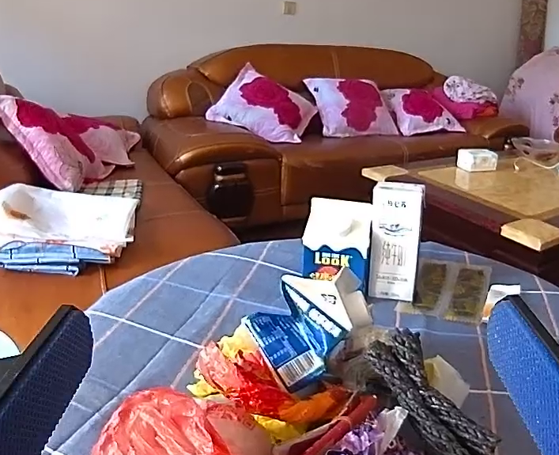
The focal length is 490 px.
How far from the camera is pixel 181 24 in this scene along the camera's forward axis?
2698mm

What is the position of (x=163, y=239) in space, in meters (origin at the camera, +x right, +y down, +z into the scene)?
(-0.296, 0.034, 1.228)

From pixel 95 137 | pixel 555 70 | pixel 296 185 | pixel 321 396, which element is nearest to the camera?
pixel 321 396

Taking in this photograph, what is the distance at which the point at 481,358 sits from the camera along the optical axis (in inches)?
17.50

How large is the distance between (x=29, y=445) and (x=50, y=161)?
1611 mm

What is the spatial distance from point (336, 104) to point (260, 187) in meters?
0.79

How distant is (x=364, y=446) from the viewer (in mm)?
282

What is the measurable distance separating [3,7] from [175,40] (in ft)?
3.48

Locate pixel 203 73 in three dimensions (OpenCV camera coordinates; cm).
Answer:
(-42.7, -84.8, 260.8)

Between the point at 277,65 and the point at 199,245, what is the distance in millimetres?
1835

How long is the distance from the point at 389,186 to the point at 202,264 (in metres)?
0.25

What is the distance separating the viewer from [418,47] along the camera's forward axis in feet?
11.49

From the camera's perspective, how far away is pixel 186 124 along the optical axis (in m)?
2.33

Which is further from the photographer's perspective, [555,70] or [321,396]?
[555,70]

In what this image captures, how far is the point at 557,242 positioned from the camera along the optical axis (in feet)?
3.83

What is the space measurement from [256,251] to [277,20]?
2670 millimetres

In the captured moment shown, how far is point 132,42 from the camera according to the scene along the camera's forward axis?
8.538 ft

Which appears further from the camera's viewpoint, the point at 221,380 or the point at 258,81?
the point at 258,81

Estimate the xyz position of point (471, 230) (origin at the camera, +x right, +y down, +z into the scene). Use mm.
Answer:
(562, 19, 1359)

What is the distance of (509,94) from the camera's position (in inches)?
144.50

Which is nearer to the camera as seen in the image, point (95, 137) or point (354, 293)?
point (354, 293)

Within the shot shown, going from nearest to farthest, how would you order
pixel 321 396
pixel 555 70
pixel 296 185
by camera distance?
pixel 321 396, pixel 296 185, pixel 555 70

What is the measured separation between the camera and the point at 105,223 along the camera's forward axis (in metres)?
1.19
